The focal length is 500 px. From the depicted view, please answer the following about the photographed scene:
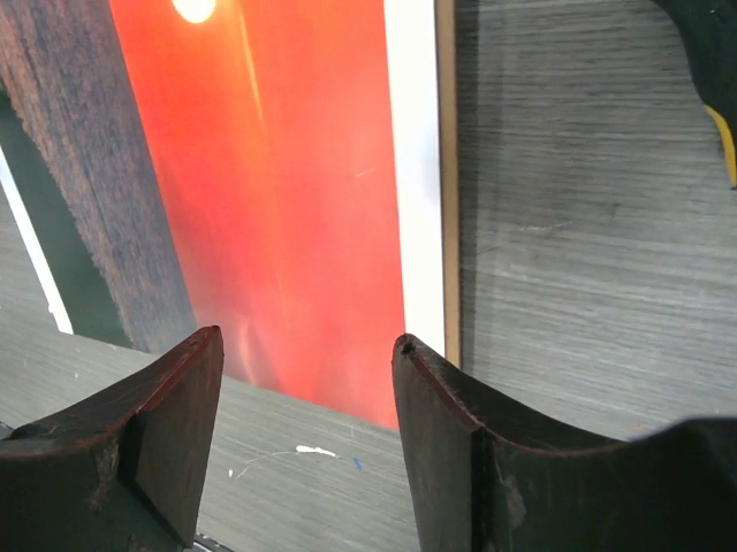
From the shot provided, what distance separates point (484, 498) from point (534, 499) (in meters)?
0.017

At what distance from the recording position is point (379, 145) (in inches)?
7.41

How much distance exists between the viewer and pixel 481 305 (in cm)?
20.5

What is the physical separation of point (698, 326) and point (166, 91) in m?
0.228

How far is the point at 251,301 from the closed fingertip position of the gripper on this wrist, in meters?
0.114

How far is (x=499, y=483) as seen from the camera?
2.64 inches

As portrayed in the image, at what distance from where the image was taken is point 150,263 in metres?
0.276

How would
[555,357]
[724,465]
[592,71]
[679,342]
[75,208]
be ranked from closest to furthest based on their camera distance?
1. [724,465]
2. [592,71]
3. [679,342]
4. [555,357]
5. [75,208]

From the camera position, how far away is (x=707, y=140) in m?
0.153

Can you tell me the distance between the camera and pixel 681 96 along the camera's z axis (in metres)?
0.151

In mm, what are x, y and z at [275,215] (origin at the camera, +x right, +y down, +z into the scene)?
(-42, -27, 223)

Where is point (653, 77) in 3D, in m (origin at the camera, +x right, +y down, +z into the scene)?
(0.081, -0.057, 0.151)

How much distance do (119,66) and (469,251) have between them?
0.599 ft

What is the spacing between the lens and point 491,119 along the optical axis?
173 millimetres

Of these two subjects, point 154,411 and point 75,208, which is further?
point 75,208

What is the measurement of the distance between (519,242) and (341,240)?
2.86 inches

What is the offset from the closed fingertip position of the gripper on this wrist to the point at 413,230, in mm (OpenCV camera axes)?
(36, -38, 49)

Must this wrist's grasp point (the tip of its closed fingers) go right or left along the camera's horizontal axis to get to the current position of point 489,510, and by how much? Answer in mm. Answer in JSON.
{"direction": "right", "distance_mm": 36}

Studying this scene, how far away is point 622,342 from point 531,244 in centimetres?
4.8

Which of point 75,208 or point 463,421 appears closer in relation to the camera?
point 463,421

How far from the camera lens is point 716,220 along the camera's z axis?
0.160m

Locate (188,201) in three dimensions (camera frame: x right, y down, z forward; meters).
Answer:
(-0.090, -0.037, 0.241)

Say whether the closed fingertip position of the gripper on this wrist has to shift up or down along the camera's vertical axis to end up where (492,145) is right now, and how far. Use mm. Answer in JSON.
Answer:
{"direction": "up", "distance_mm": 65}

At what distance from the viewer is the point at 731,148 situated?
144mm

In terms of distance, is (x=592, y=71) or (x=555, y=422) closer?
(x=555, y=422)

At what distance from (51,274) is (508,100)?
0.318m

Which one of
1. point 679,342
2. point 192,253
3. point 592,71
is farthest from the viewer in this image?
point 192,253
